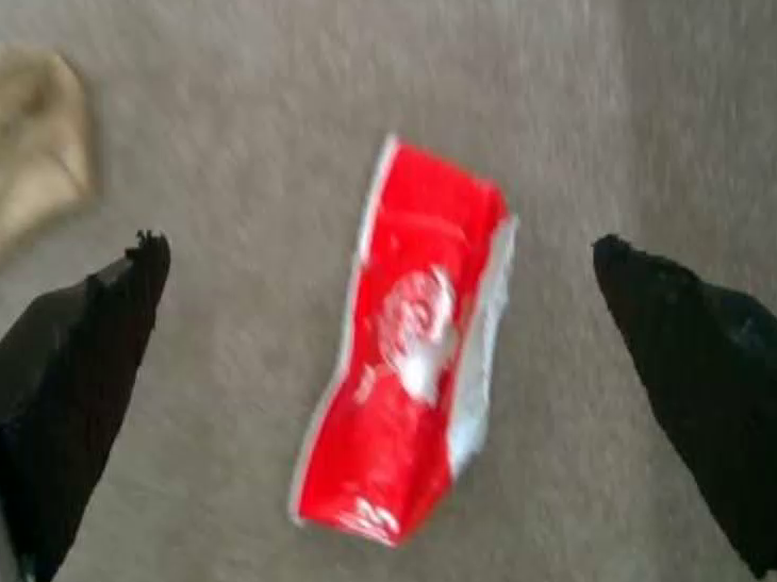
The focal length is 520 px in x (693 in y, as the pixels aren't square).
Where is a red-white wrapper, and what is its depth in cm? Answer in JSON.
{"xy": [401, 416], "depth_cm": 23.9}
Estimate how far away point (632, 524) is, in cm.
26.6
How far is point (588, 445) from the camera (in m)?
0.274
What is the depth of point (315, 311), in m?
0.287
